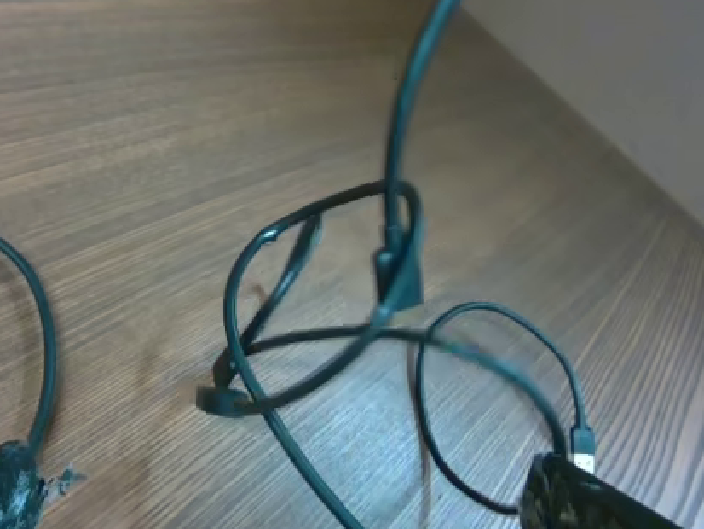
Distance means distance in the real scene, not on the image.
Prompt: Distance between point (413, 470) and point (691, 340) please
Answer in a sentence.
Response: Taking depth into account, point (413, 470) and point (691, 340) are 16.6 in apart.

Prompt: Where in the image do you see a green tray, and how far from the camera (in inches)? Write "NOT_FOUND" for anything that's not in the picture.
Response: NOT_FOUND

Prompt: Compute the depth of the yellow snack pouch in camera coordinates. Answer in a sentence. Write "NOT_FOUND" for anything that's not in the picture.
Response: NOT_FOUND

Prompt: Is the knot out past 10 in from the camera? Write "NOT_FOUND" for anything that's not in the picture.
Response: yes

Prompt: Find the depth of point (261, 161). Answer in a sentence.
Response: From the lens, point (261, 161) is about 17.4 in away.

